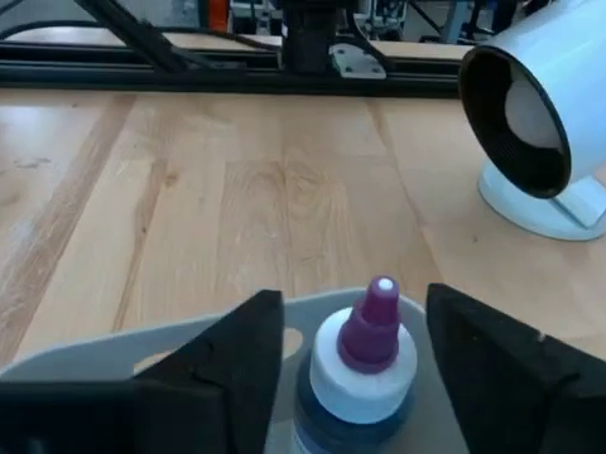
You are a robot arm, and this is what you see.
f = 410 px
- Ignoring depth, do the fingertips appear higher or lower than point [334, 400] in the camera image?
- Higher.
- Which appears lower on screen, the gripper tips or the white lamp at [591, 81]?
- The gripper tips.
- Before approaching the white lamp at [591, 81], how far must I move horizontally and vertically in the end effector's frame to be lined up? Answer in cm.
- Right by 13.1 cm, up by 5.3 cm.
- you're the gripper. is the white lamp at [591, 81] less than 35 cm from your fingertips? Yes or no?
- Yes.
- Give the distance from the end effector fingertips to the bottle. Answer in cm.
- 1.9 cm.
